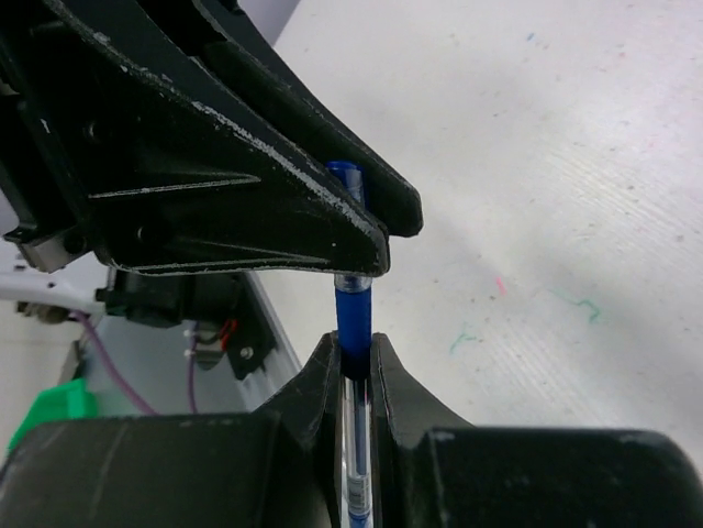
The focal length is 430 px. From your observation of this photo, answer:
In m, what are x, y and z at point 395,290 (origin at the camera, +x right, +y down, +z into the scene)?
(0.031, 0.017, 0.371)

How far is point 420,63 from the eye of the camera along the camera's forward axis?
402 mm

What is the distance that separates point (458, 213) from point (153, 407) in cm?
54.9

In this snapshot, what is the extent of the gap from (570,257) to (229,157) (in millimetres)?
247

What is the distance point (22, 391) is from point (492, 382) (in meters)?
1.652

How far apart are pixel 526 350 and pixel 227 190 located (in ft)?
0.800

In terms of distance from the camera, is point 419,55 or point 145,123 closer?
point 145,123

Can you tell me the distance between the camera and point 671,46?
0.263m

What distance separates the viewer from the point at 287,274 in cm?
47.7

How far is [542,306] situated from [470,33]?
0.244m

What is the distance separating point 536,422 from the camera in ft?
0.902

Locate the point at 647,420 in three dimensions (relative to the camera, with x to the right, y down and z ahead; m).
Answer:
(0.159, 0.083, 0.236)

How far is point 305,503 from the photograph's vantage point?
0.055 meters

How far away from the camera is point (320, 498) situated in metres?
0.058

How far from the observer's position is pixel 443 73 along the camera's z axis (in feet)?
1.250

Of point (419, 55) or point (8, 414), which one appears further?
point (8, 414)

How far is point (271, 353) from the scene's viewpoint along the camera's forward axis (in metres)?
0.464

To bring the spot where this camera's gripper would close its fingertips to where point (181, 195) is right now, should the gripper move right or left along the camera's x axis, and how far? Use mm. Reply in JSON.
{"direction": "left", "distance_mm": 45}

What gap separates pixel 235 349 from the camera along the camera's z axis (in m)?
0.499

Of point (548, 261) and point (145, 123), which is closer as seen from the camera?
point (145, 123)

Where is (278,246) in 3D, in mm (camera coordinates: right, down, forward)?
(-20, -6, 108)

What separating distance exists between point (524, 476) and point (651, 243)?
10.73 inches

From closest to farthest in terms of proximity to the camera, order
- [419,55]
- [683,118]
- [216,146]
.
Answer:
[216,146] < [683,118] < [419,55]

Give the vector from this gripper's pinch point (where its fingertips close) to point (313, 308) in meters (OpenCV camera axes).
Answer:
(-0.046, 0.020, 0.288)

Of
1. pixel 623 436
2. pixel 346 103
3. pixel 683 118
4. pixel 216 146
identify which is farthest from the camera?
pixel 346 103

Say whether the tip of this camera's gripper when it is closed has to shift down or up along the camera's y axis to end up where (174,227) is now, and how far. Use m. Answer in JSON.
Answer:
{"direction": "up", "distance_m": 0.030}

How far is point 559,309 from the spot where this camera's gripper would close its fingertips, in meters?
0.184
